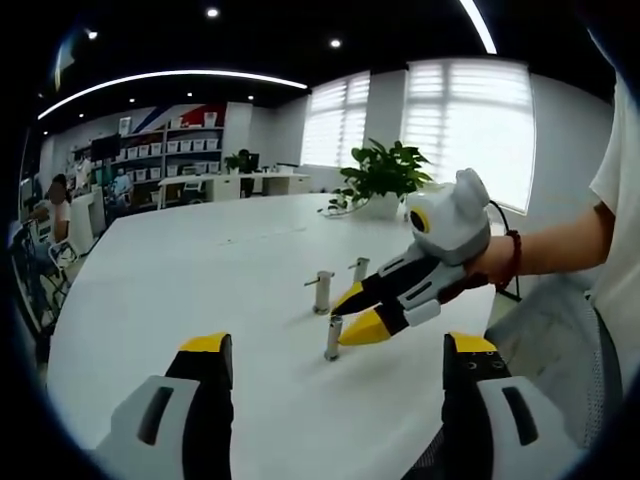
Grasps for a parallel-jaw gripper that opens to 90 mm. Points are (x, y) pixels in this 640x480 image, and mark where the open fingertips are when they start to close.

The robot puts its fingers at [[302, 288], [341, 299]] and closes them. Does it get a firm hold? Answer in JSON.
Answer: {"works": true}

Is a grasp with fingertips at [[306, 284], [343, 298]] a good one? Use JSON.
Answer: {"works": true}

